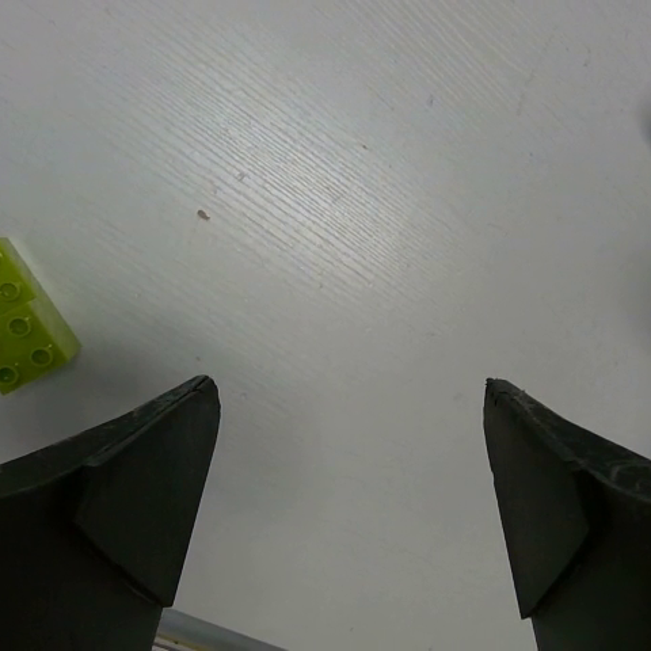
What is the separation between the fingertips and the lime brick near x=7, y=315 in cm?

around 17.5 centimeters

